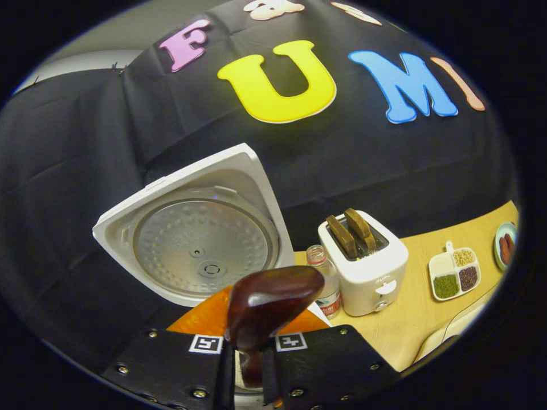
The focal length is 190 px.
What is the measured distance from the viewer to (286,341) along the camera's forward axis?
0.063 m

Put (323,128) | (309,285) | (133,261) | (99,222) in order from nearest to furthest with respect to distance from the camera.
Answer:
1. (309,285)
2. (99,222)
3. (133,261)
4. (323,128)

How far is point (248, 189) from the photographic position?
0.638 ft

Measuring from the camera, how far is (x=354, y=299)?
273 mm

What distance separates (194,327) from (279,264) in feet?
0.626

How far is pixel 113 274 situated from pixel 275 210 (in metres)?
0.969

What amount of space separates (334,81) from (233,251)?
1.840 ft

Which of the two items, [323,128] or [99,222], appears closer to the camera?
[99,222]

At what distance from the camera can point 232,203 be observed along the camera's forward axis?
19.7 cm

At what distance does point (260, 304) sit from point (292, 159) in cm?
54.5

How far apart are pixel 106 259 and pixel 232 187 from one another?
0.953 meters

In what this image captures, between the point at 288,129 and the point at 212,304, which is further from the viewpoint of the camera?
the point at 288,129

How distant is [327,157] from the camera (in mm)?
522

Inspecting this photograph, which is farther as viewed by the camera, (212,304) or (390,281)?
(390,281)

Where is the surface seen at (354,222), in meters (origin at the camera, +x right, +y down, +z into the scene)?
(0.158, 0.037, 0.336)

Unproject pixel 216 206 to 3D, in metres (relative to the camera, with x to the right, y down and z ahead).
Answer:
(-0.061, 0.002, 0.193)

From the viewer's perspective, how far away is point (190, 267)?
21.5cm

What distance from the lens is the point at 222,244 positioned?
214 millimetres

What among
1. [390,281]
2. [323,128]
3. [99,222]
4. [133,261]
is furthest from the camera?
[323,128]

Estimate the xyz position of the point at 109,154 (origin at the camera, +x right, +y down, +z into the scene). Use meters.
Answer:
(-0.750, -0.285, 0.579)

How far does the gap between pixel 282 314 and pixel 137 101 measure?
966 millimetres

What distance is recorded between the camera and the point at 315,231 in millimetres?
638

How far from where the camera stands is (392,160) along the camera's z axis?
1.511 feet
